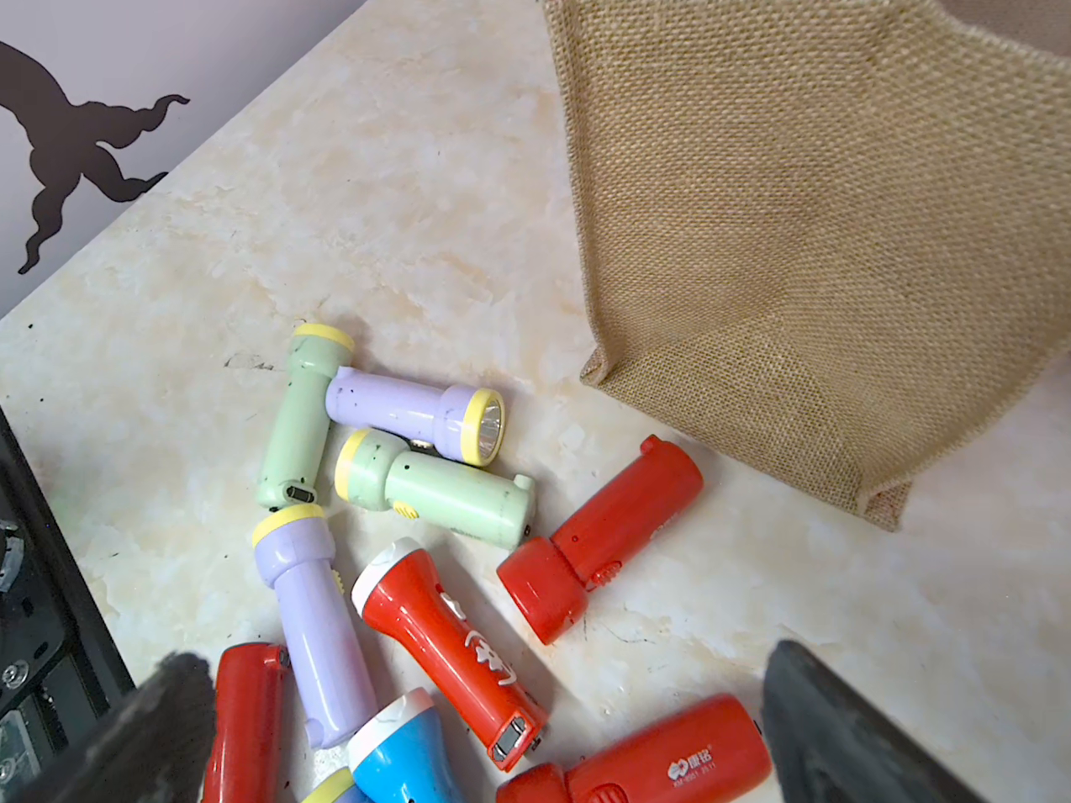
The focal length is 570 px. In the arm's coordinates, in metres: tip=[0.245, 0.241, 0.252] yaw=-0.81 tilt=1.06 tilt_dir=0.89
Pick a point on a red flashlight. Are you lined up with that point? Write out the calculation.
Red flashlight: pixel (561, 567)
Spot straight below the gripper: (595, 736)
Gap right in the image ≈ -0.008 m
Gap up in the image ≈ 0.070 m
Image right, in the arm's axes = (cos(yaw), sin(yaw)) = (cos(-0.81), sin(-0.81)) = (0.689, -0.724)
Image up, in the arm's axes = (-sin(yaw), cos(yaw)) = (0.724, 0.689)
Move = gap right × image right + gap up × image up = -0.008 × (0.689, -0.724) + 0.070 × (0.724, 0.689) = (0.045, 0.054) m
Goal = tip + move = (0.245, 0.241) + (0.045, 0.054) = (0.290, 0.295) m
Length of the move = √(0.045² + 0.054²) = 0.070 m
Lined up (within 0.02 m)? 0.070 ≥ 0.02, so no
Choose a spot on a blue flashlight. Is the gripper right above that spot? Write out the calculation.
Blue flashlight: pixel (398, 752)
Spot straight below the gripper: (595, 736)
Gap right in the image ≈ -0.090 m
Gap up in the image ≈ -0.006 m
Image right, in the arm's axes = (cos(yaw), sin(yaw)) = (cos(-0.81), sin(-0.81)) = (0.689, -0.724)
Image up, in the arm's axes = (-sin(yaw), cos(yaw)) = (0.724, 0.689)
Move = gap right × image right + gap up × image up = -0.090 × (0.689, -0.724) + (-0.006) × (0.724, 0.689) = (-0.066, 0.061) m
Goal = tip + move = (0.245, 0.241) + (-0.066, 0.061) = (0.179, 0.302) m
Length of the move = √((-0.066)² + 0.061²) = 0.090 m
Lined up (within 0.02 m)? 0.090 ≥ 0.02, so no
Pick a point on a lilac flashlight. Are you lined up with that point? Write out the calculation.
Lilac flashlight: pixel (454, 419)
Spot straight below the gripper: (595, 736)
Gap right in the image ≈ -0.067 m
Gap up in the image ≈ 0.152 m
Image right, in the arm's axes = (cos(yaw), sin(yaw)) = (cos(-0.81), sin(-0.81)) = (0.689, -0.724)
Image up, in the arm's axes = (-sin(yaw), cos(yaw)) = (0.724, 0.689)
Move = gap right × image right + gap up × image up = -0.067 × (0.689, -0.724) + 0.152 × (0.724, 0.689) = (0.064, 0.153) m
Goal = tip + move = (0.245, 0.241) + (0.064, 0.153) = (0.309, 0.394) m
Length of the move = √(0.064² + 0.153²) = 0.166 m
Lined up (within 0.02 m)? 0.166 ≥ 0.02, so no
